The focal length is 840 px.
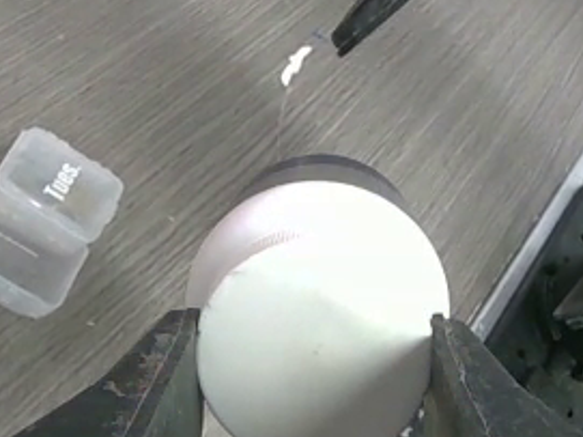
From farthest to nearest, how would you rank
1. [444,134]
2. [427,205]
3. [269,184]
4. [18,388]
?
[444,134], [427,205], [18,388], [269,184]

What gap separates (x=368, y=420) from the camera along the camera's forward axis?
5.43 inches

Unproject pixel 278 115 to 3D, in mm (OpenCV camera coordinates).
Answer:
(-6, -47, 389)

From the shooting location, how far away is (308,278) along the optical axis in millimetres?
133

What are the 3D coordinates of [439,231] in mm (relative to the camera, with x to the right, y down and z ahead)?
(75, 7, 423)

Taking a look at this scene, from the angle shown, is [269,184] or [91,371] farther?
[91,371]

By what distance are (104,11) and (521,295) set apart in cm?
24.5

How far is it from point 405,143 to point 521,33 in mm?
153

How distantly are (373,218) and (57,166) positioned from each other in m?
0.17

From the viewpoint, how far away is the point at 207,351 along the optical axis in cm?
13.6

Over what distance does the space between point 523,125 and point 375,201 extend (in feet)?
1.22

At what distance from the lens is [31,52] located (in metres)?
0.33

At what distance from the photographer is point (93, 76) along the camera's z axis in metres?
0.34

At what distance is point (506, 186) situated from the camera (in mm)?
467

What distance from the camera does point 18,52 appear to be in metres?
0.33

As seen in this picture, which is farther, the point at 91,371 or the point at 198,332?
the point at 91,371

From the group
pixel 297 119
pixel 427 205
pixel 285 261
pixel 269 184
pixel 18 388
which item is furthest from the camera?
pixel 427 205

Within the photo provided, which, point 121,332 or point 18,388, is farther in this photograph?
point 121,332

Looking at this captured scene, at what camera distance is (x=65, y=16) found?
13.56 inches

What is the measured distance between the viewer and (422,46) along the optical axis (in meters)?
0.47

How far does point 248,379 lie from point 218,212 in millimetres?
219

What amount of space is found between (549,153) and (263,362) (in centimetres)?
40.3

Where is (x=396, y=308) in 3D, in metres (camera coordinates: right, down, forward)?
(0.017, 0.014, 0.133)
